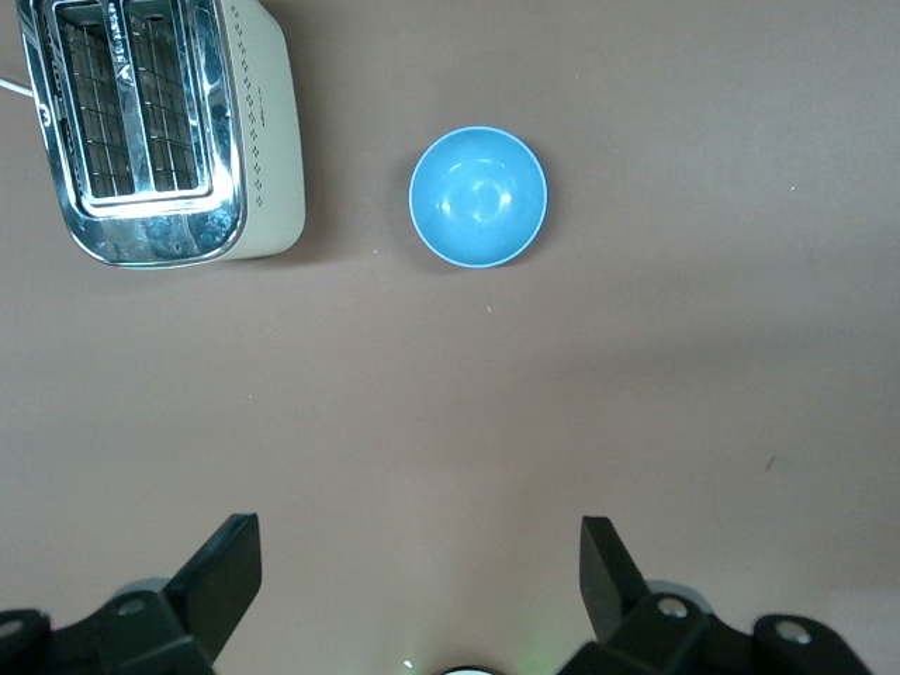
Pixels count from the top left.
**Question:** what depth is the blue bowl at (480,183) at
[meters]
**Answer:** I'd estimate 0.563 m.

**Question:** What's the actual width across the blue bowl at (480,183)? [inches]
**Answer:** roughly 5.3 in

